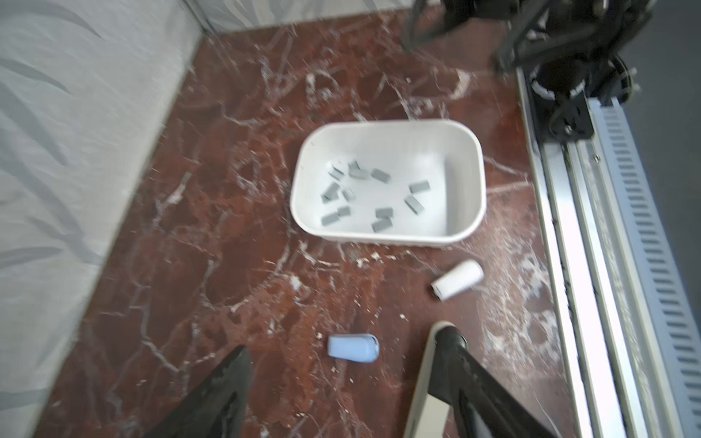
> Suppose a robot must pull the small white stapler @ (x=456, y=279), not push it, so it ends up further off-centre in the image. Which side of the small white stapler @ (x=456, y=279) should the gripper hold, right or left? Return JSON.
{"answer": "right"}
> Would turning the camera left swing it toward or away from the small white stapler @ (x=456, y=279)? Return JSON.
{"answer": "away from"}
